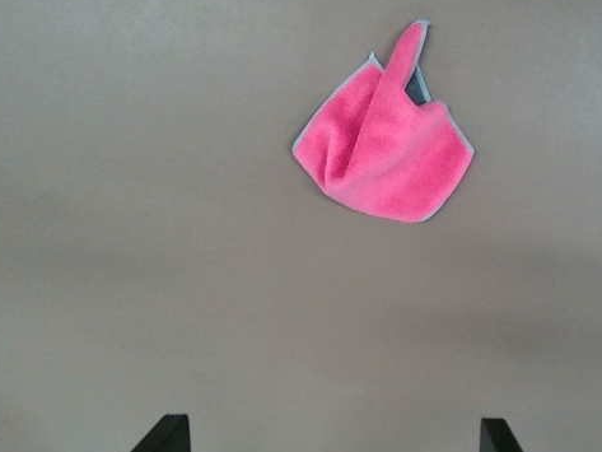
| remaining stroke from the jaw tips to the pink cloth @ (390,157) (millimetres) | 379 |
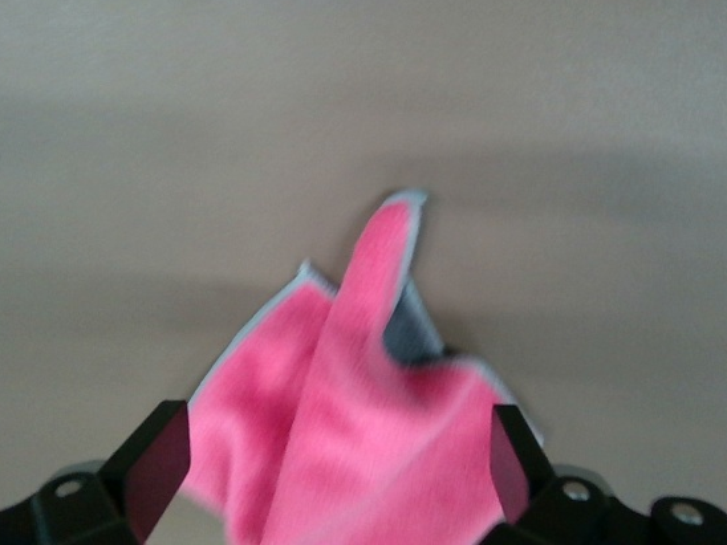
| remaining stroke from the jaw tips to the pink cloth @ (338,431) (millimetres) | 68 |
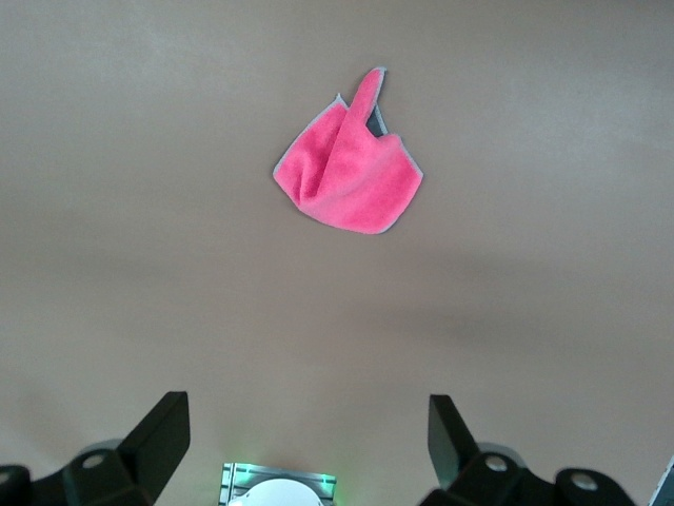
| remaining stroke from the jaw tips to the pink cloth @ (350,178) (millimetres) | 378 |
